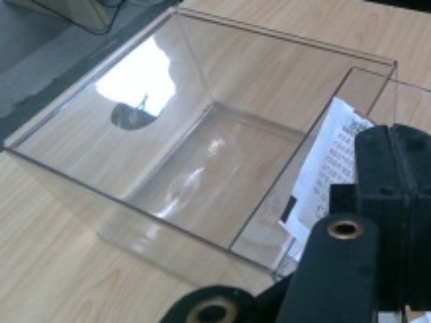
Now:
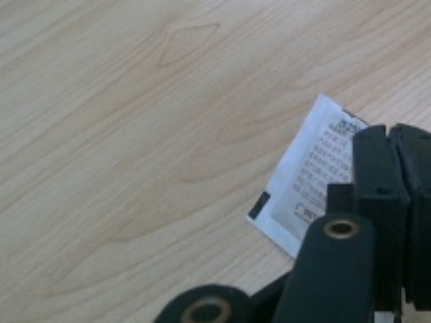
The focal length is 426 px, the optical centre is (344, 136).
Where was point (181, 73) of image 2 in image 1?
out of view
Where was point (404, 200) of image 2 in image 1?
on the gripper
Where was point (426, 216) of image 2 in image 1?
on the gripper
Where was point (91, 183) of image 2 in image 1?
out of view
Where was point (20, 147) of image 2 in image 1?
out of view
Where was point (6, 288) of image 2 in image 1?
out of view
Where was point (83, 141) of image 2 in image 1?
out of view
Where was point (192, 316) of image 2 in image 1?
on the gripper
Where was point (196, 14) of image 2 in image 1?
out of view
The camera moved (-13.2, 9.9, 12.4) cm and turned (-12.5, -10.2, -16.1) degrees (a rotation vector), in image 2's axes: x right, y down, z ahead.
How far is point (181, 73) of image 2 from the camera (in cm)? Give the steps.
Match in image 1: out of view, so can't triangulate
Depth ≈ 17.5 cm
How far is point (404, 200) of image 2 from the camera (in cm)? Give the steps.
Match in image 1: it moves with the camera, so can't triangulate
Depth ≈ 7.9 cm
